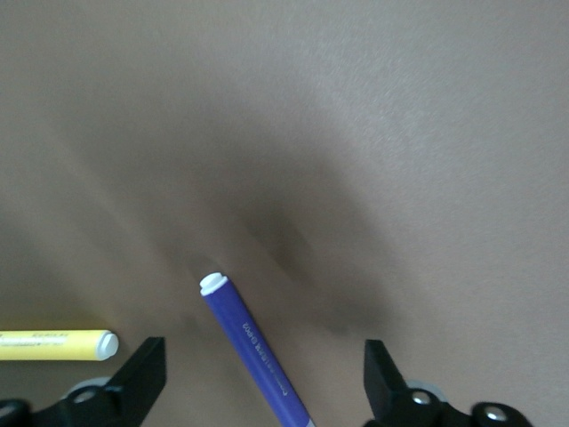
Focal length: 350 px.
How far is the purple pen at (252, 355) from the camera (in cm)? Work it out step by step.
Physical size ≈ 1.5 cm
Edges: (243, 361), (268, 346)
Apparent size = √((268 - 243)² + (361 - 346)²) = 29 px
Depth = focal length · physical size / apparent size = 350 · 1.5 / 29 = 18.1 cm
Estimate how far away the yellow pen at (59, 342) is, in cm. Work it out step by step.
Physical size ≈ 1.5 cm
Edges: (59, 330), (59, 359)
Apparent size = 359 - 330 = 29 px
Depth = focal length · physical size / apparent size = 350 · 1.5 / 29 = 18.1 cm
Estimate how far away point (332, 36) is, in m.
0.15
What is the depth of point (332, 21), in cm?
14.4
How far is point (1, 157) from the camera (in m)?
0.17
